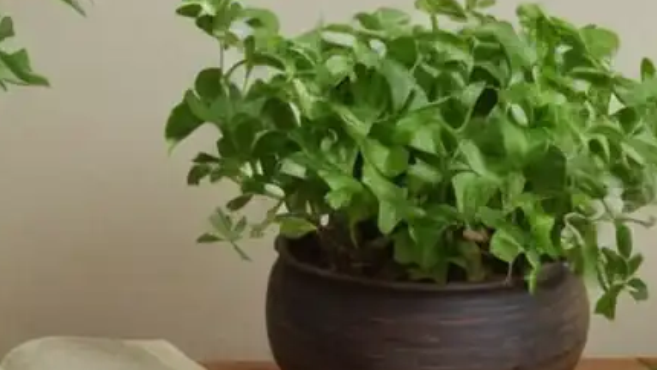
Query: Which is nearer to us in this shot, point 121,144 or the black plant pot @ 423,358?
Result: black plant pot @ 423,358
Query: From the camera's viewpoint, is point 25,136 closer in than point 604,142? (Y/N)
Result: N.
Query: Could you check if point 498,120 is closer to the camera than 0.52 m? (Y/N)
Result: N.
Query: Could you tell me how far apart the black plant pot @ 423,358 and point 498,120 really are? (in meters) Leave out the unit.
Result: 0.14
